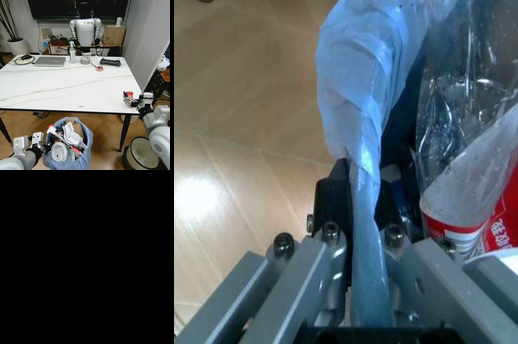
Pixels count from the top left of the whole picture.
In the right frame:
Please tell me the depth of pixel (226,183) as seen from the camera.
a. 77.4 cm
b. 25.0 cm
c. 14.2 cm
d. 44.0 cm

a. 77.4 cm

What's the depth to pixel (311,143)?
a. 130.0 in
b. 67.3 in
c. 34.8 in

c. 34.8 in

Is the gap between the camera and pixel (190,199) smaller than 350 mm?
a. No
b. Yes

a. No

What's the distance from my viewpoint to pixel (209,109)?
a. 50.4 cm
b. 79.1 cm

b. 79.1 cm

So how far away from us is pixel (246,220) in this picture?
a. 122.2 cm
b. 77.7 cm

b. 77.7 cm

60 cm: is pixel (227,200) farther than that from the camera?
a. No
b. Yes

b. Yes

